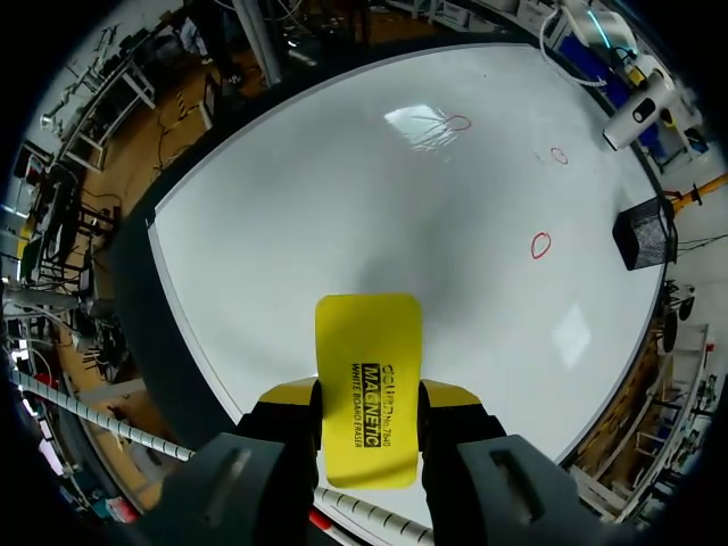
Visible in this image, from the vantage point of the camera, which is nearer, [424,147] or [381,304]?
[381,304]

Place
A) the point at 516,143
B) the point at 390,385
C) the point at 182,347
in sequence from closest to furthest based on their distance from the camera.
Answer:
the point at 390,385 → the point at 182,347 → the point at 516,143

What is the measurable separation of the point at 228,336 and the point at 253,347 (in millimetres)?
29

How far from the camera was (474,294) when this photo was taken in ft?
0.641

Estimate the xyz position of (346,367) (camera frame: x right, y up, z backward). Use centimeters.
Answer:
(-1.0, -3.7, -9.5)

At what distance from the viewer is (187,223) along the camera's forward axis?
8.16 inches

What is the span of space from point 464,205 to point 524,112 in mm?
215

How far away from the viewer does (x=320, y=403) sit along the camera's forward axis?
0.093m

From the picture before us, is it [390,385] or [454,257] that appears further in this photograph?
[454,257]

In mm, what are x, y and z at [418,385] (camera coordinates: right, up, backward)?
(21, -46, -95)

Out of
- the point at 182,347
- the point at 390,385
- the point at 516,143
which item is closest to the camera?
the point at 390,385

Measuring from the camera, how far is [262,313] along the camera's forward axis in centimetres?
19.5

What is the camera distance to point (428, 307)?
0.638 ft

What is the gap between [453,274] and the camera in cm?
19.8

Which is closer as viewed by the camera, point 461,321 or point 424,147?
point 461,321

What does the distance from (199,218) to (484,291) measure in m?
0.297

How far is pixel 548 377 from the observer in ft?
0.601

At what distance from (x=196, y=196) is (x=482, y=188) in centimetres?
31.3

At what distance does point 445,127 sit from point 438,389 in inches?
10.00

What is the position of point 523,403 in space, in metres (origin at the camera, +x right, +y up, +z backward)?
(0.155, -0.125, -0.181)

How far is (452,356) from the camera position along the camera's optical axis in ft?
0.620

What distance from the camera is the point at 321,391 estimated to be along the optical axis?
0.315ft
